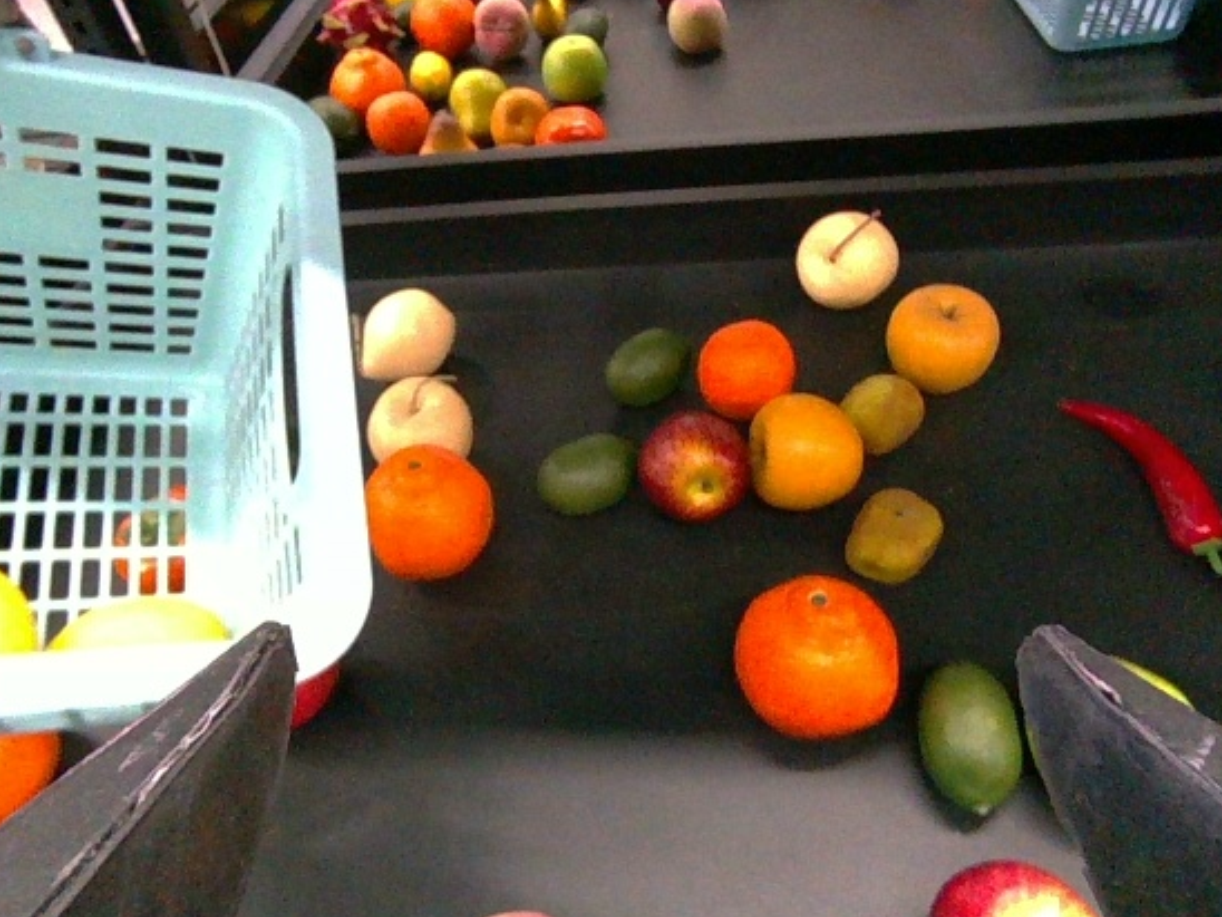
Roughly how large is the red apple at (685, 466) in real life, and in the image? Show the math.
Real span ≈ 7.7 cm
Endpoints: (638, 466), (748, 466)
Span in the image = 748 − 638 = 110 px
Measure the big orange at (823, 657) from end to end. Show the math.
Real span ≈ 9.2 cm
Endpoints: (734, 657), (897, 657)
Span in the image = 897 − 734 = 163 px
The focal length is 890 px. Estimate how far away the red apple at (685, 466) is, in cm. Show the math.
Depth = focal length × real span / span in the image = 890 × 7.7 / 110 = 62.3 cm
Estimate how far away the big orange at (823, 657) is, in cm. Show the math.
Depth = focal length × real span / span in the image = 890 × 9.2 / 163 = 50.2 cm
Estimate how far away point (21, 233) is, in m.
0.418
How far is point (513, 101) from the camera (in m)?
1.031
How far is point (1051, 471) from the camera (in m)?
0.654
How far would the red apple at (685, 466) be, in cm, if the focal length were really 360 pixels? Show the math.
Depth = focal length × real span / span in the image = 360 × 7.7 / 110 = 25.2 cm
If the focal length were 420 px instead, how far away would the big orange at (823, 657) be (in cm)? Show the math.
Depth = focal length × real span / span in the image = 420 × 9.2 / 163 = 23.7 cm
